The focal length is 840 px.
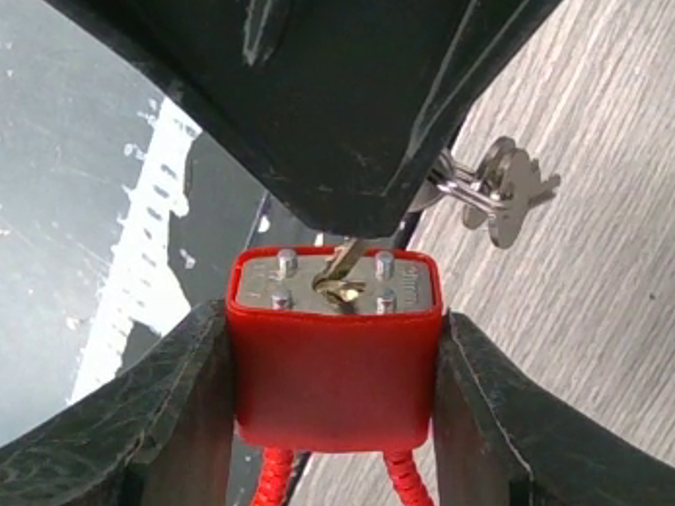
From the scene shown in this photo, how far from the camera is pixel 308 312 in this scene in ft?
0.42

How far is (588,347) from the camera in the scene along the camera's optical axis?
0.973 feet

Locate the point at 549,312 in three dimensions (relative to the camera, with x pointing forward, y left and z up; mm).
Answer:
(302, -76, -21)

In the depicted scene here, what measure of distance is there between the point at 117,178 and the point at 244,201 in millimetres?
74

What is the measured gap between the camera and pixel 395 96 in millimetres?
91

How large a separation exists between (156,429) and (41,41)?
35.9 centimetres

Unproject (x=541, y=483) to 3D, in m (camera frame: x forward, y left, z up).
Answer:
(0.074, -0.018, -0.020)

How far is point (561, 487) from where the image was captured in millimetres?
72

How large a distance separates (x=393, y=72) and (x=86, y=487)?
0.05 m

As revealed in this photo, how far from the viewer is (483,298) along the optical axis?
314mm

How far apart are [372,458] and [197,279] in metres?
0.11

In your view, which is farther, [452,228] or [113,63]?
[113,63]

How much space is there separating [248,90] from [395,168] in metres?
0.02

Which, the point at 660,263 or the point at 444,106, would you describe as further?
the point at 660,263

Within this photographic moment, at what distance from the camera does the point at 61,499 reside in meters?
0.07

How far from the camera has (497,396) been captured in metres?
0.10

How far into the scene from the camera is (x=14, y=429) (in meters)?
0.47

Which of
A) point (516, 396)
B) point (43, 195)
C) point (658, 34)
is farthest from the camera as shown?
point (43, 195)

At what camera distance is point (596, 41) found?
0.908 feet

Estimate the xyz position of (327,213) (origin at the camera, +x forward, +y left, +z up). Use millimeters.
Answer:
(107, 1, 5)

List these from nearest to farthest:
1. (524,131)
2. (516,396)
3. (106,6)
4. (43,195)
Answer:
1. (106,6)
2. (516,396)
3. (524,131)
4. (43,195)
